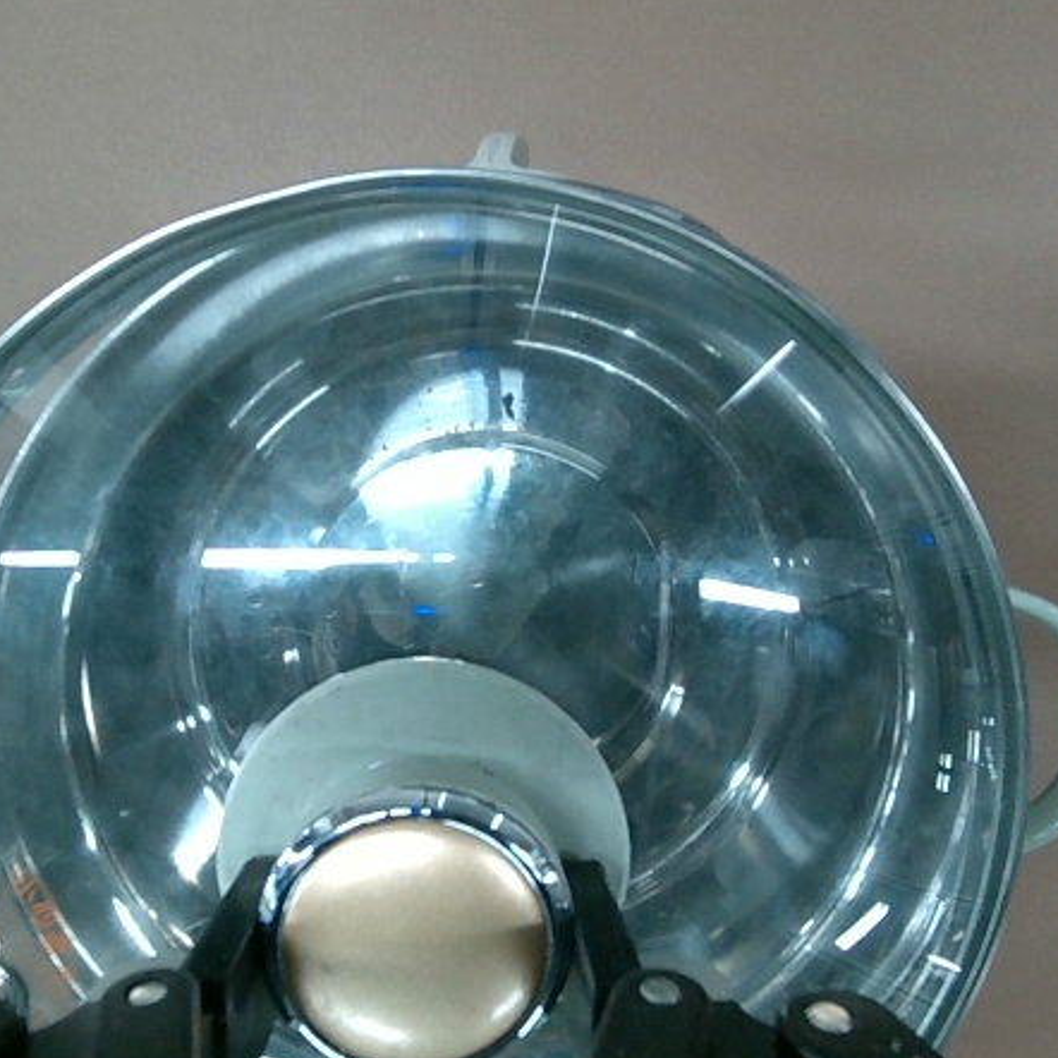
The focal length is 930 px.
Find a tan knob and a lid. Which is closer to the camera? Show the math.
Tan knob: at (412, 932), depth ≈ 13.0 cm
Lid: at (499, 422), depth ≈ 20.0 cm
Compare the depths: 13.0 < 20.0
Closer to the camera: tan knob
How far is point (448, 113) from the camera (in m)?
0.319
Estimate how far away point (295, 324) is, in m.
0.185
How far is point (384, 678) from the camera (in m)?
0.153
